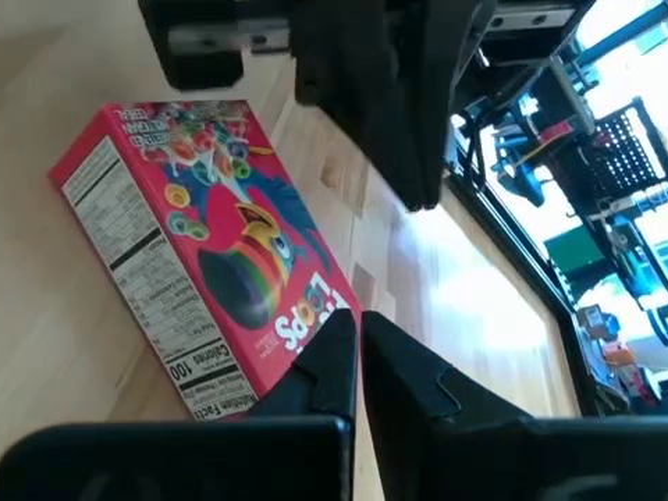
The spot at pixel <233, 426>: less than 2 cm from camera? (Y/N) N.
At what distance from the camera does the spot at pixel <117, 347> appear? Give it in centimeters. Roughly 15.1 cm.
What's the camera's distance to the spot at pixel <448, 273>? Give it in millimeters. Roughly 406 mm.
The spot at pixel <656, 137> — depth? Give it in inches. Roughly 74.2 in.
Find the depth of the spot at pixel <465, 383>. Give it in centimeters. Roughly 6.9 cm.
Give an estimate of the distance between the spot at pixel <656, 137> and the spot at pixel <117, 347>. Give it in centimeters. Roughly 229.4 cm.
